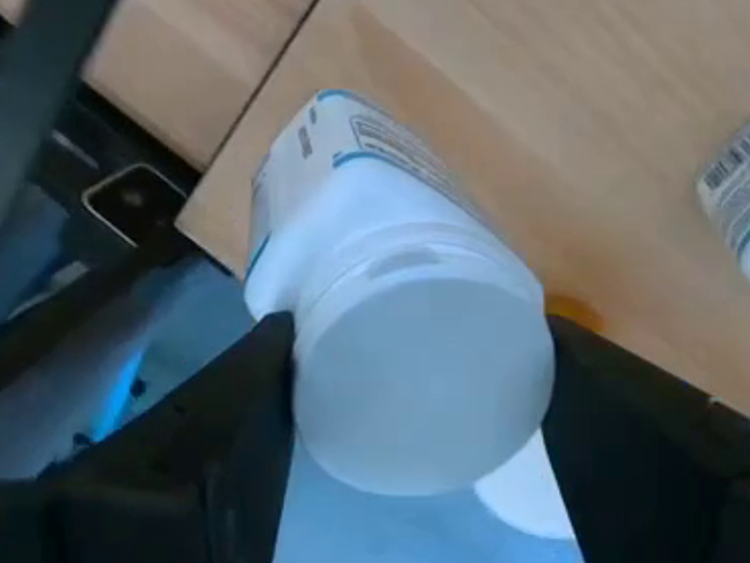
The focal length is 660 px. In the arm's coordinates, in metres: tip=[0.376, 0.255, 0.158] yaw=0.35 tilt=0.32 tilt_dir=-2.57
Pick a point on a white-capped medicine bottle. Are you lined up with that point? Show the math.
White-capped medicine bottle: at (414, 349)
Spot straight below the gripper: (429, 336)
Offset right in the image ~ 0.002 m
Offset up in the image ~ 0.012 m
Image right, in the arm's axes = (cos(yaw), sin(yaw)) = (cos(0.35), sin(0.35)) = (0.939, 0.343)
Image up, in the arm's axes = (-sin(yaw), cos(yaw)) = (-0.343, 0.939)
Move = offset right * image right + offset up * image up = 0.002 * (0.939, 0.343) + 0.012 * (-0.343, 0.939) = (-0.002, 0.012) m
Target = tip + move = (0.376, 0.255) + (-0.002, 0.012) = (0.374, 0.267) m
Length of the move = sqrt((-0.002)**2 + 0.012**2) = 0.012 m
Lined up (within 0.02 m)? 0.012 < 0.02, so yes
